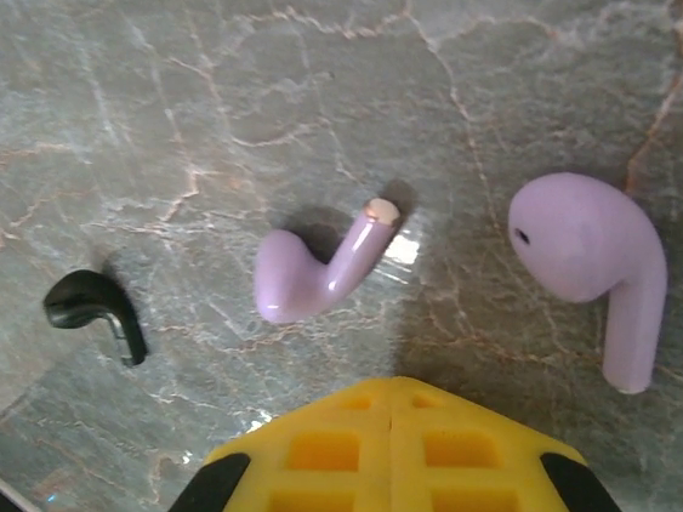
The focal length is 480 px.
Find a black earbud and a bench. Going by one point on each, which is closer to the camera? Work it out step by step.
Black earbud: pixel (87, 301), depth ≈ 12.5 cm
Bench: pixel (182, 80), depth ≈ 8.8 cm
Compare the depths: 8.8 < 12.5
Closer to the camera: bench
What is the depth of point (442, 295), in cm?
8.0
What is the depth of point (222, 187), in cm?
9.4
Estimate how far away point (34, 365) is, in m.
0.19
